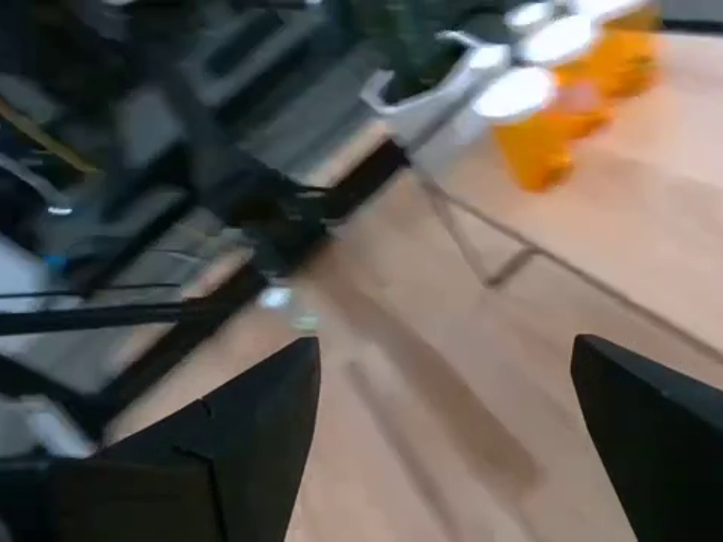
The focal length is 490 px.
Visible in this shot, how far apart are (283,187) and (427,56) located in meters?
0.261

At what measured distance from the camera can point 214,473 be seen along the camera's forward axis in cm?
6.1

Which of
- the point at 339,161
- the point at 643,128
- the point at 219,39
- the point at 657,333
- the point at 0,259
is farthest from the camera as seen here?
the point at 0,259

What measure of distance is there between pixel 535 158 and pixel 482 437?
0.223m

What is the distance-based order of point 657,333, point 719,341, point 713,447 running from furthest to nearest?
1. point 657,333
2. point 719,341
3. point 713,447

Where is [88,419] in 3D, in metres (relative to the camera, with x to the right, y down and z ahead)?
(-0.359, 0.196, 0.678)

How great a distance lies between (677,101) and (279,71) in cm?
78.8

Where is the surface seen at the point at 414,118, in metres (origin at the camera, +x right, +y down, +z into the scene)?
(0.058, -0.164, 0.519)

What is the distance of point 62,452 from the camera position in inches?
24.75

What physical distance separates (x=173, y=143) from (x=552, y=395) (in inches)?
33.31

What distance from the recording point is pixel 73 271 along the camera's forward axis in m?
0.943

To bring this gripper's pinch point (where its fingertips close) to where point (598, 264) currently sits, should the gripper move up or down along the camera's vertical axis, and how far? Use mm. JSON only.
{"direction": "up", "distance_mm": 22}

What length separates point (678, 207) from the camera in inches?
9.59

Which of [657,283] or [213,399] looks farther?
[657,283]

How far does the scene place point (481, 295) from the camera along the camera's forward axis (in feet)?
1.562

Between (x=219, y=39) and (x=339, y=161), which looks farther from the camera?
(x=219, y=39)

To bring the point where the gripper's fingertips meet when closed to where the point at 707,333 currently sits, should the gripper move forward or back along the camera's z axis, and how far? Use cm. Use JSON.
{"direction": "forward", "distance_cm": 9.0}

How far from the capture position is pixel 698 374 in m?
0.322

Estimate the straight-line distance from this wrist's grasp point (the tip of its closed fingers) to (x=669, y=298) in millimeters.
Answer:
165

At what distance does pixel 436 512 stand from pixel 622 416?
329 mm

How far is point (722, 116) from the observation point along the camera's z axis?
10.36 inches

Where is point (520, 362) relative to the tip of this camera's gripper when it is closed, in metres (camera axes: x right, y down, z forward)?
(0.116, 0.060, 0.299)

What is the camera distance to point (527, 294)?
17.57 inches

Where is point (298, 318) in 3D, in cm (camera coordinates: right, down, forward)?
(-7.5, 5.8, 60.9)

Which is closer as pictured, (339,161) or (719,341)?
(719,341)

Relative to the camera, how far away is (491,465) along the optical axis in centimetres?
36.7

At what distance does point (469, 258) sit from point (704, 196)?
11.27 inches
